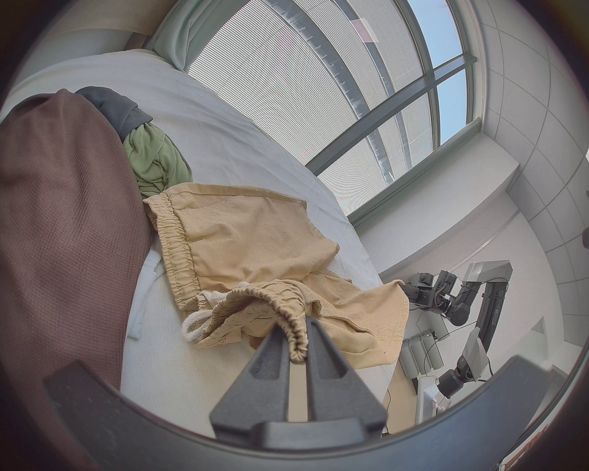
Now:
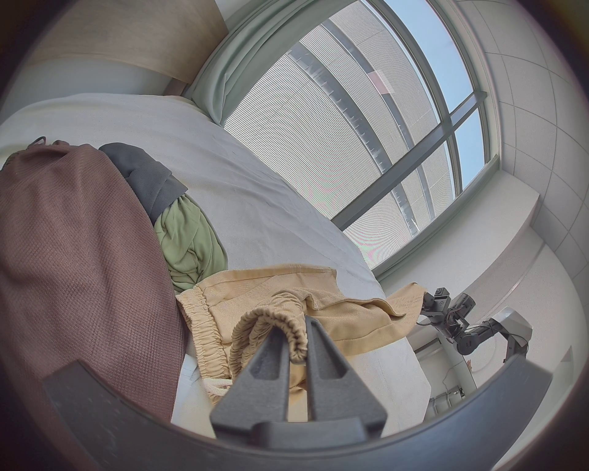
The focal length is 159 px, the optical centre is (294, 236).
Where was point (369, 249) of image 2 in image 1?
[343, 199]
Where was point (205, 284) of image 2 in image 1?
[171, 191]
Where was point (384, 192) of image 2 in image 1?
[360, 137]
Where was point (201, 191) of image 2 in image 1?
[166, 124]
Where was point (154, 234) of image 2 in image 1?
[123, 149]
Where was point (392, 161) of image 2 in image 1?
[370, 108]
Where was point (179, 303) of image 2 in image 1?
[146, 203]
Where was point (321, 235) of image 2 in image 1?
[292, 175]
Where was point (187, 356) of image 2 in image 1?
[152, 251]
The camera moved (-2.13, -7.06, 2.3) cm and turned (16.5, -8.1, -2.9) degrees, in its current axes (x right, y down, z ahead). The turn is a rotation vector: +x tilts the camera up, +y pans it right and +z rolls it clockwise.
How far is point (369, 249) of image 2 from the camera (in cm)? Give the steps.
Same point in image 1: (343, 199)
Lens distortion: small
Corrected for the turn = (343, 199) rotated by (-16.5, 8.1, 2.9) degrees = (368, 248)
Shift in x = 368 - 369 = -1 px, too small to triangulate
Depth ≈ 181.5 cm
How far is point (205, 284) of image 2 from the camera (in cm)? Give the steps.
Same point in image 1: (171, 191)
Lens distortion: too large to triangulate
Depth ≈ 17.5 cm
